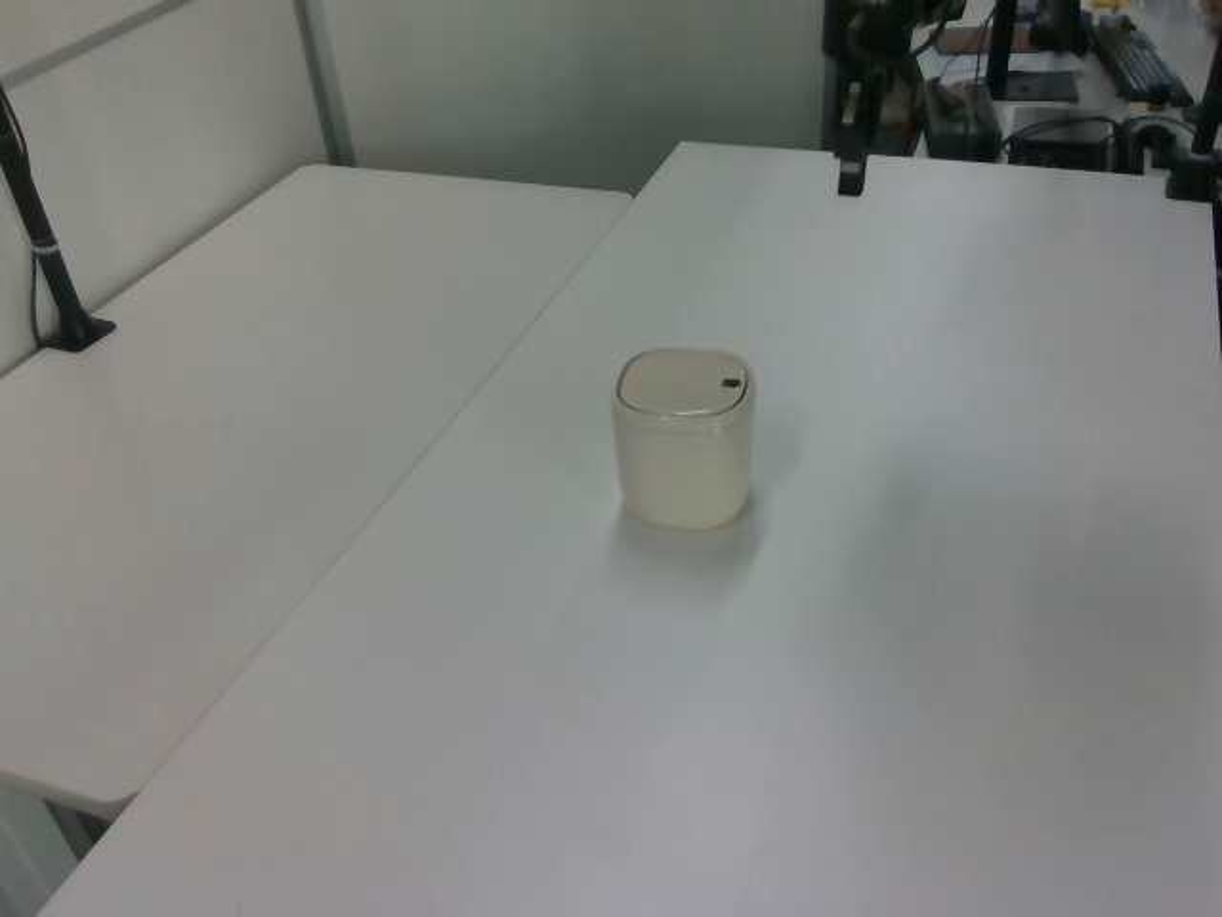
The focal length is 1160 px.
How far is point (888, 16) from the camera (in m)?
0.935
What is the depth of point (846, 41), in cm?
95.4
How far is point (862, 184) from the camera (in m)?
1.051
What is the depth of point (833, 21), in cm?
95.7
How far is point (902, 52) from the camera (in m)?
0.960
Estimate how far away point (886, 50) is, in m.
0.952
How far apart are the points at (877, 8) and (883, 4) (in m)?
0.012
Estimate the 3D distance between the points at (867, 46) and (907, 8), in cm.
4.2
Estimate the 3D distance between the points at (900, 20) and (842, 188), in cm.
15.8
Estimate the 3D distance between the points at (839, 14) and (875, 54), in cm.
4.4
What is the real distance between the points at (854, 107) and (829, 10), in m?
0.081
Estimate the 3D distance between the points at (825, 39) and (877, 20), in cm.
5.1
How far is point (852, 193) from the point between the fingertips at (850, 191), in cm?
0.8
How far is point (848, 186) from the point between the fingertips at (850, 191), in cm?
1.7
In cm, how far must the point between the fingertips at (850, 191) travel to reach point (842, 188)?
1.7
